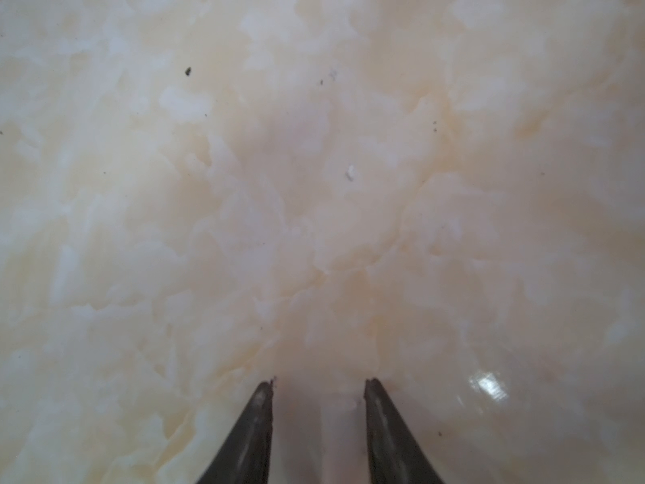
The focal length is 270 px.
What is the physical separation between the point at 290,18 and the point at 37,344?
17.3 cm

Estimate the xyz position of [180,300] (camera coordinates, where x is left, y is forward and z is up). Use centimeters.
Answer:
(5.8, 10.9, -2.3)

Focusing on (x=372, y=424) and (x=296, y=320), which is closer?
(x=372, y=424)

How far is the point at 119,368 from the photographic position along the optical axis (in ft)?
0.355

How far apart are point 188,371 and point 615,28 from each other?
206 mm

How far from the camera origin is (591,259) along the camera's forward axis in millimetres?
97

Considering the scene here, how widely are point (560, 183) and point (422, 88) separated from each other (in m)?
0.061

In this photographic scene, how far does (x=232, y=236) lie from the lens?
0.111m

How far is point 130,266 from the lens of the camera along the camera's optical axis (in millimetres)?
113

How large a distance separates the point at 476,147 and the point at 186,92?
12.6 cm

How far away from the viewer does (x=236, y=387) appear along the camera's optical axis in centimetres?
10.3

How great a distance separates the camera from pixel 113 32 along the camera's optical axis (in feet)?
0.426

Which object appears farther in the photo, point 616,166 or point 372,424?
point 616,166

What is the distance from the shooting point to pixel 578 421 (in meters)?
0.091

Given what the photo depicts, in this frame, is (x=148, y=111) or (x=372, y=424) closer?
(x=372, y=424)

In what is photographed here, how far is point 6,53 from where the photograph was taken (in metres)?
0.135

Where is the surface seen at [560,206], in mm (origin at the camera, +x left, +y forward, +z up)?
(-86, 100, 12)

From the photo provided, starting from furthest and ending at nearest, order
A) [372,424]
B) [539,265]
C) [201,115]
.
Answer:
[201,115], [539,265], [372,424]

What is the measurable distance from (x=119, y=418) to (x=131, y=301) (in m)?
0.043

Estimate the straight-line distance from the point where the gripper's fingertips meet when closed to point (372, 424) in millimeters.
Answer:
24

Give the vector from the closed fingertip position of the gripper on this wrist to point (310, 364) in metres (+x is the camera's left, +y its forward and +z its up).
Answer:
(0.002, 0.007, 0.008)

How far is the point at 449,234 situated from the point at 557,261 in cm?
3.7

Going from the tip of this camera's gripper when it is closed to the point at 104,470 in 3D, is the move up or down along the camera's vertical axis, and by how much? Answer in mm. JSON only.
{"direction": "down", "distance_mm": 33}

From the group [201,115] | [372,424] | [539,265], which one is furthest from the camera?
[201,115]

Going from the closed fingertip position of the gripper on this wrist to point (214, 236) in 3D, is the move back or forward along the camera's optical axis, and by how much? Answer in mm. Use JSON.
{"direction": "forward", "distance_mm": 17}

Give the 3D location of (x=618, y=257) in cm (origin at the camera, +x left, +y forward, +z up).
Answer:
(-10.3, 9.6, -0.5)

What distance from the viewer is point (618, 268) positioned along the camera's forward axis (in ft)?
0.313
